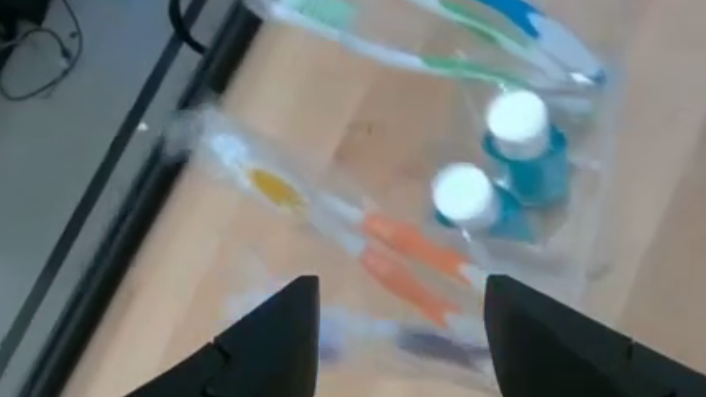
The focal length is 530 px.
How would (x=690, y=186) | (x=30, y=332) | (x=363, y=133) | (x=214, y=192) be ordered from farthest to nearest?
(x=30, y=332) → (x=214, y=192) → (x=363, y=133) → (x=690, y=186)

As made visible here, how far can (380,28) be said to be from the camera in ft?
1.18

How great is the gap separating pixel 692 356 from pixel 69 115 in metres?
1.99

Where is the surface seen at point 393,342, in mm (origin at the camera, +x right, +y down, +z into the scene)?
(22, 79, 294)

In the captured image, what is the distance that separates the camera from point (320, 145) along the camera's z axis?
352 millimetres

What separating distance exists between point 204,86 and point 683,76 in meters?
0.30

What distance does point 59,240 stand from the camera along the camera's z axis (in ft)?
5.52

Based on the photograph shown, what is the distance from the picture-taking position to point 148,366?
35.5 cm

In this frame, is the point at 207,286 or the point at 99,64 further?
the point at 99,64

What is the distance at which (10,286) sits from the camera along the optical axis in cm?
171.3

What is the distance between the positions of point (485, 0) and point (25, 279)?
186.8 cm

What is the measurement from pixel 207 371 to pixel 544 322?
5.0 centimetres

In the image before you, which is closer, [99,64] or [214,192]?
[214,192]

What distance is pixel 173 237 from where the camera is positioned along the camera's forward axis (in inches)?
14.94

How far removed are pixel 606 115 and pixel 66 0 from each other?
227.5 centimetres

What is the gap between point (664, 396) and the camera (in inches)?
2.36

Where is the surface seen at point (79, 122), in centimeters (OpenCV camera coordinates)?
(-93.4, -26.1, 180.3)

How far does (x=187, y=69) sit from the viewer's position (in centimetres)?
165.7

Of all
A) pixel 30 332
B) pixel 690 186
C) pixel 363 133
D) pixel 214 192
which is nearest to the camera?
pixel 690 186

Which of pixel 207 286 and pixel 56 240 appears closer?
pixel 207 286

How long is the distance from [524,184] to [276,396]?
192 mm

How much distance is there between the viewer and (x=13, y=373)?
1.60 m

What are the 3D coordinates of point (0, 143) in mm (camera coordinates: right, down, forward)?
(-1311, -205, 1957)
